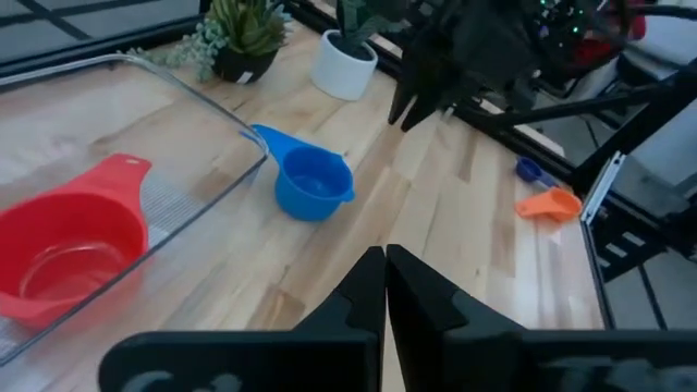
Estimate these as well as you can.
**Question:** Is it pixel (230, 122) or the red cup at (71, 245) that's farther from the camera?
**Answer:** pixel (230, 122)

**Question:** distance camera pixel (419, 191)
**Answer:** 0.507 metres

**Question:** Judging by depth only, is pixel (437, 235) nearer to the viewer than pixel (534, 249)?
**Answer:** yes

**Question:** Depth-wise, which is further back, pixel (28, 178) or pixel (376, 74)?
**Answer:** pixel (376, 74)

**Question:** Along the viewing direction, how far away is pixel (465, 252)?
**Answer:** 0.457 metres

**Question:** Calculate the distance from pixel (465, 252) to pixel (437, 235).
**Answer:** 0.043 metres

